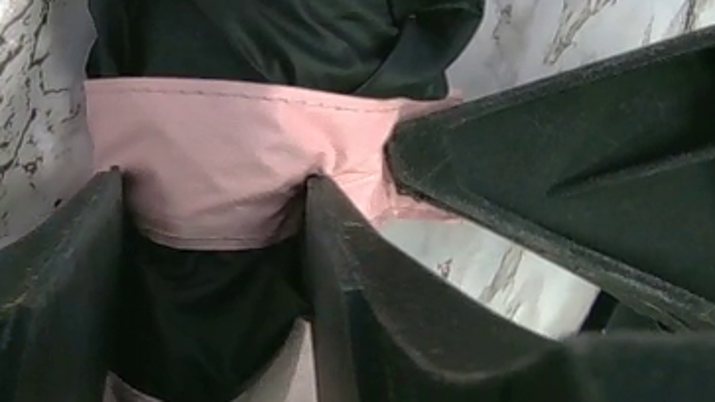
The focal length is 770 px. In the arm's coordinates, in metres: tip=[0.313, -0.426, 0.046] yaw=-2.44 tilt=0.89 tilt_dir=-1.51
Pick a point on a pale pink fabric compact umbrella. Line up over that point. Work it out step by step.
Pale pink fabric compact umbrella: at (286, 2)
Going straight down, the gripper lands at: (212, 193)
Gap right in the image ≈ 0.009 m
Gap up in the image ≈ 0.037 m
Image right, in the arm's axes = (cos(yaw), sin(yaw)) = (cos(-2.44), sin(-2.44)) = (-0.764, -0.645)
Image up, in the arm's axes = (-sin(yaw), cos(yaw)) = (0.645, -0.764)
Move = gap right × image right + gap up × image up = 0.009 × (-0.764, -0.645) + 0.037 × (0.645, -0.764) = (0.017, -0.034) m
Goal = tip + move = (0.313, -0.426) + (0.017, -0.034) = (0.330, -0.460) m
Distance to move = √(0.017² + (-0.034)²) = 0.038 m
Already lined up (within 0.02 m)? 0.038 ≥ 0.02, so no
